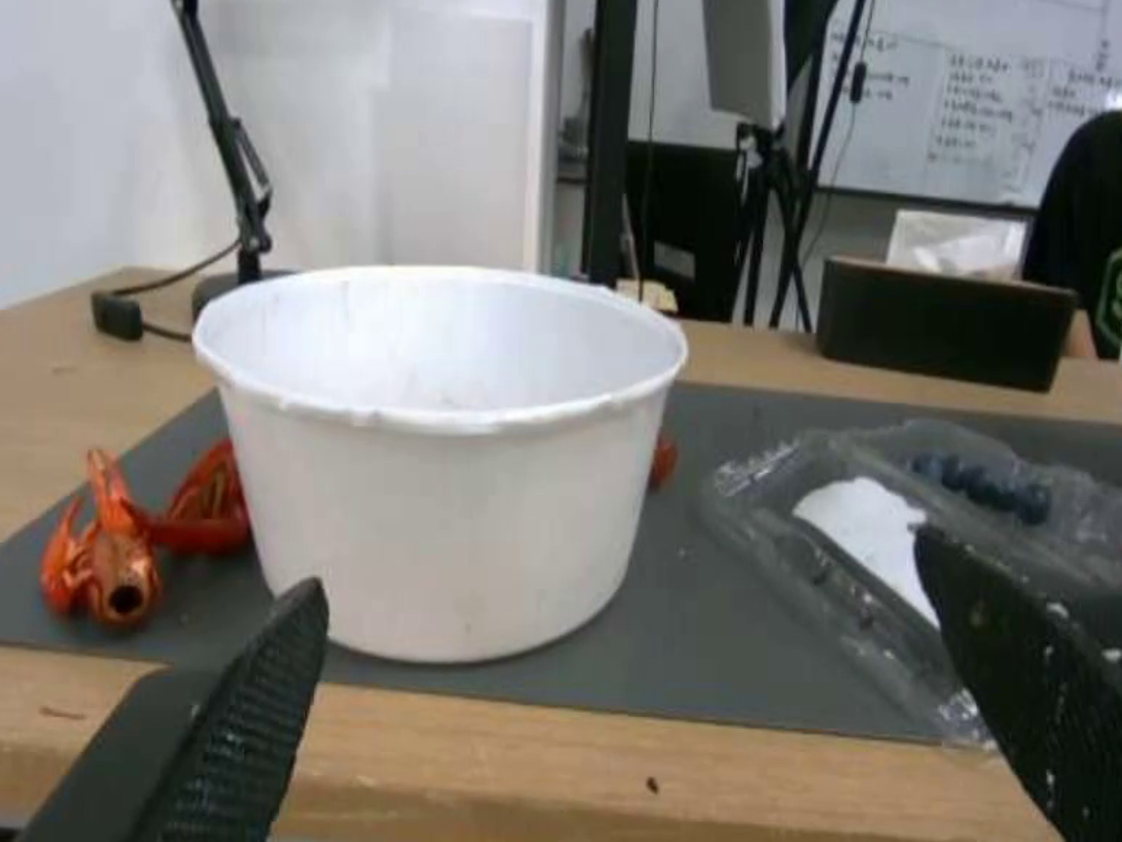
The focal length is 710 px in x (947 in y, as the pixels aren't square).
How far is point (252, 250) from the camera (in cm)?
68.6
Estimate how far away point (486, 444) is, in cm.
24.7
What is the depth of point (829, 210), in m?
2.58
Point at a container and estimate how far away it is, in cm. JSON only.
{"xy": [444, 429], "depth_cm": 23.8}
